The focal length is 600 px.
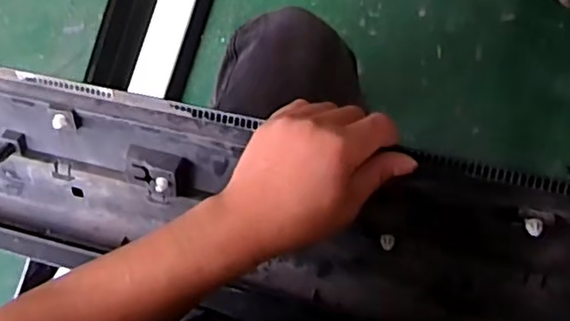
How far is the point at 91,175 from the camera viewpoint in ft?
1.851

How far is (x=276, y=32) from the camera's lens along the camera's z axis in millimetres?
667

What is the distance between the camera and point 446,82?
1188mm

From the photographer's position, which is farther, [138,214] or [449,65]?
[449,65]

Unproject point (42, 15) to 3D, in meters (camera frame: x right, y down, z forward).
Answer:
(-0.501, -0.298, 1.204)

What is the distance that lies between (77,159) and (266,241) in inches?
9.77

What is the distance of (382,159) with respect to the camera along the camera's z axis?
452mm

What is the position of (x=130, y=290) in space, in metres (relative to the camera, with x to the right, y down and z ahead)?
(-0.106, 0.089, 0.402)

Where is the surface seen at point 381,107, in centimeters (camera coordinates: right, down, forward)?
(18.4, -10.2, 119.1)

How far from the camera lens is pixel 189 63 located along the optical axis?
1181 millimetres

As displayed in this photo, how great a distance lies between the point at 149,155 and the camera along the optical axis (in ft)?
1.760

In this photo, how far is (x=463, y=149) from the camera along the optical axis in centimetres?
117.4

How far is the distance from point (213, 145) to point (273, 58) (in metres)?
0.179

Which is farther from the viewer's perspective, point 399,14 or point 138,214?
point 399,14

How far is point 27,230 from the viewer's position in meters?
0.601

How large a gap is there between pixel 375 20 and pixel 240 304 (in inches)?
31.45

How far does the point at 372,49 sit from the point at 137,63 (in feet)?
1.509

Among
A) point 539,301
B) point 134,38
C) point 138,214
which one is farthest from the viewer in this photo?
point 134,38

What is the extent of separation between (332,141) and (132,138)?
20.7 cm

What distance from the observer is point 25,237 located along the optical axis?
58.7cm

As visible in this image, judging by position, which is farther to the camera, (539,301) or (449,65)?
(449,65)

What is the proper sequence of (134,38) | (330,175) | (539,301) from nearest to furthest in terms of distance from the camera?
(330,175), (539,301), (134,38)

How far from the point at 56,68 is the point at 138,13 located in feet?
0.653
